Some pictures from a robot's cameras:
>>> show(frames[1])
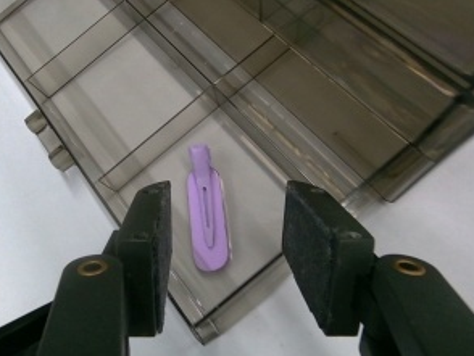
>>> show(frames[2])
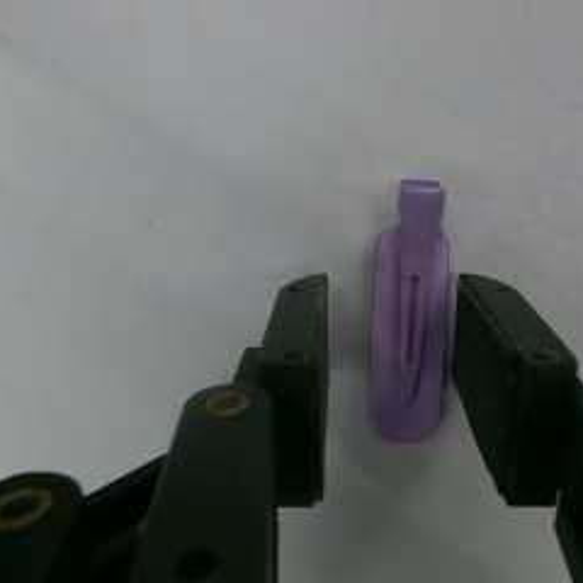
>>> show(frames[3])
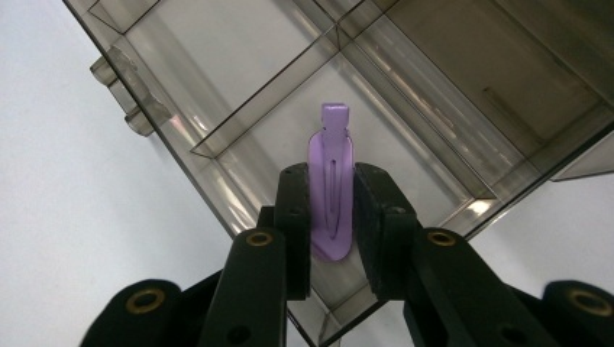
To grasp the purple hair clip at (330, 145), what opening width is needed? 1.2 cm
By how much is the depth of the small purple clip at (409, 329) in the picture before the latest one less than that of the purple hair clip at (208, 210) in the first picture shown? 5.8 cm
